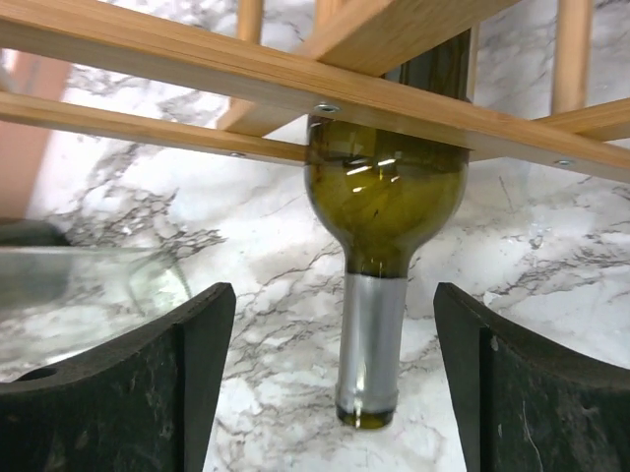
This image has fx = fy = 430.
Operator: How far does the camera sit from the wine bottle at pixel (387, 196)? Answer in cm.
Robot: 17.2 cm.
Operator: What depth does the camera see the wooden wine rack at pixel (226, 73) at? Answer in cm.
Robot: 10.5 cm.
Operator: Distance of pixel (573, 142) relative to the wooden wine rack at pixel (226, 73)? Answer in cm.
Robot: 12.5 cm.
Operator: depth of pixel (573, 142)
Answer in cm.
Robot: 15.0 cm.
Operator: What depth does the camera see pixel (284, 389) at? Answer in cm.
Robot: 30.0 cm.
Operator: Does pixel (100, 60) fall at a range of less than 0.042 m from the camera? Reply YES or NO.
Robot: NO.
